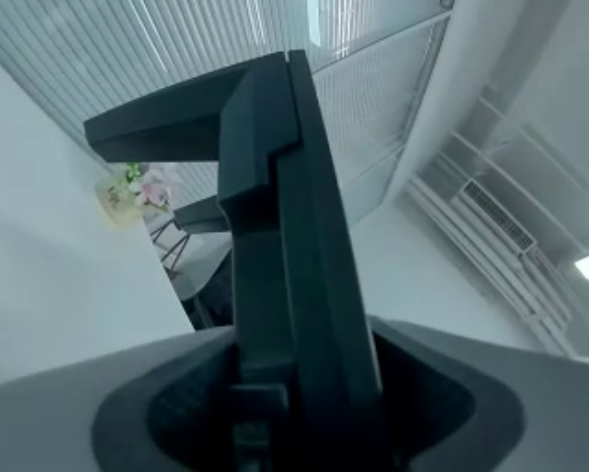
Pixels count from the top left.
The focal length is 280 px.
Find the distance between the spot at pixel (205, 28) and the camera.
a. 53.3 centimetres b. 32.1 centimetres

a

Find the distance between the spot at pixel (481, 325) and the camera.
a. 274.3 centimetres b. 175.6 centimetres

a

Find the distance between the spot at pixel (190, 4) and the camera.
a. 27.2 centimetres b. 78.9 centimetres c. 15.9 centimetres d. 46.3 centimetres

d

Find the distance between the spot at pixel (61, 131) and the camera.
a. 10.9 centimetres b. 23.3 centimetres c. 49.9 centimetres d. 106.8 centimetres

c

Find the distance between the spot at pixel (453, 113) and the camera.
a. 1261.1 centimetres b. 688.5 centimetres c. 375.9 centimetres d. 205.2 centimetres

d

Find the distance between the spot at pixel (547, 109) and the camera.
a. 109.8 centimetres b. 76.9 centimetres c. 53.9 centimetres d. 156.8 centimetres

d

